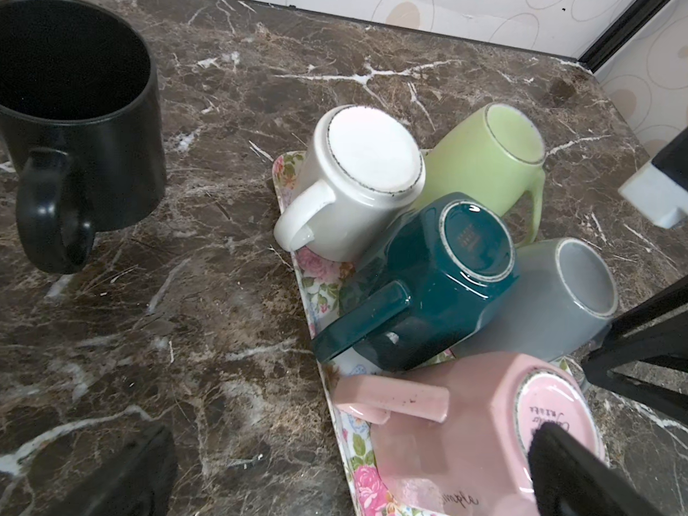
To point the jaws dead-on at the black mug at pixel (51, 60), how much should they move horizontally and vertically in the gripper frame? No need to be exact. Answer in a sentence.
The in-plane displacement from the gripper axis to the black mug at pixel (51, 60) amounts to 167 millimeters to the left and 82 millimeters up.

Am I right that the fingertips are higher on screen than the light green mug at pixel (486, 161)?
No.

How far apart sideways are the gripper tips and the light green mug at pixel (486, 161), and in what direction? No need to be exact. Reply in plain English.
Roughly 101 millimeters to the right for the light green mug at pixel (486, 161).

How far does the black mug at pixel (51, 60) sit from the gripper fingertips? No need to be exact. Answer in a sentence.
I'd put it at 250 millimeters.

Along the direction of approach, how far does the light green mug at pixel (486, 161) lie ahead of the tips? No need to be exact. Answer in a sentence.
I'd say 197 millimeters.

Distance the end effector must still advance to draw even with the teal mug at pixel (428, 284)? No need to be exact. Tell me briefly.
Something like 95 millimeters.

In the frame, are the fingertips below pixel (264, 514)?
No.

